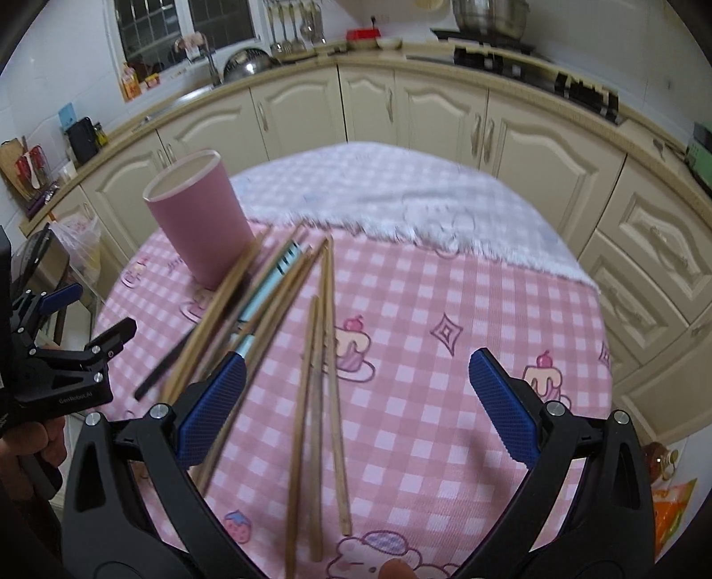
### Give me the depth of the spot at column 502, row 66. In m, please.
Approximately 0.56 m

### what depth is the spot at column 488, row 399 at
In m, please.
Approximately 0.09 m

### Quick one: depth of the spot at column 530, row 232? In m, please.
Approximately 0.25 m

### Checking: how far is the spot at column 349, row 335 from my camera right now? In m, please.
Approximately 0.20 m

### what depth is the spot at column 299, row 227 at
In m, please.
Approximately 0.29 m

